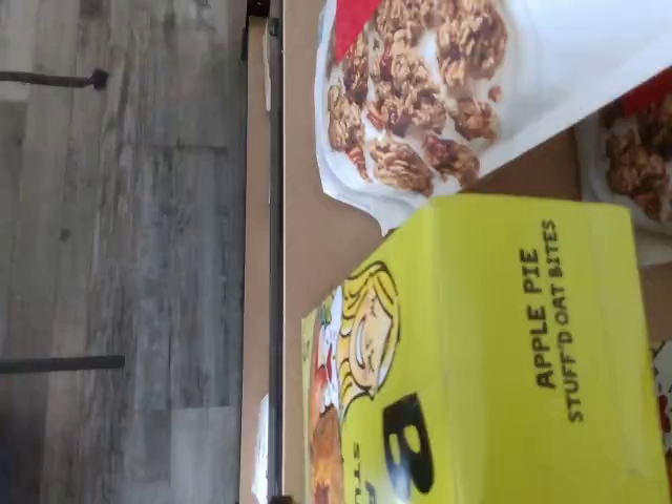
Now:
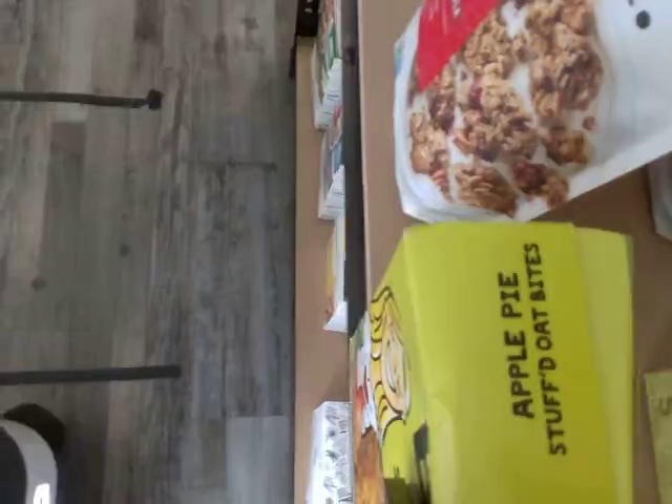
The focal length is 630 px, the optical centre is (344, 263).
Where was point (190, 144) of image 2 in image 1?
[136, 126]
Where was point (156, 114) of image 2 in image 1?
[102, 95]
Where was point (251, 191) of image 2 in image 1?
[200, 176]
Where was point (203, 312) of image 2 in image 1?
[148, 300]
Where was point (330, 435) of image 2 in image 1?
hidden
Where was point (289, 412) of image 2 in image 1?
[236, 402]
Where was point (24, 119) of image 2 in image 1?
out of view
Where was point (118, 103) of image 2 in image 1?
[60, 82]
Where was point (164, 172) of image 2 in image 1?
[108, 155]
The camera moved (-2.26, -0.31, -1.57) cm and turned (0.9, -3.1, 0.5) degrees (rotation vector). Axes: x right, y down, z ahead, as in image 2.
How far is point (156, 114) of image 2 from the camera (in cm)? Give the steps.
In image 1: (102, 95)
Lens distortion: small
Without the rotation = (102, 95) rotated by (-0.9, 3.1, -0.5) degrees = (140, 111)
Disparity in x = 140 - 156 = -16 px
Pixels from centre = 140 - 344 = -204 px
Depth = (focal length · move right - pixels from centre · move ahead) / disparity = (630 · (-2.26) - (-204) · (-1.57)) / (-16) = (-1423.8 - 320.28) / (-16) = -1744.08 / (-16) = 109.0 cm
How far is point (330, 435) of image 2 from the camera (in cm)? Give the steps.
In image 1: hidden, so can't triangulate
Depth by eye ≈ 73.3 cm
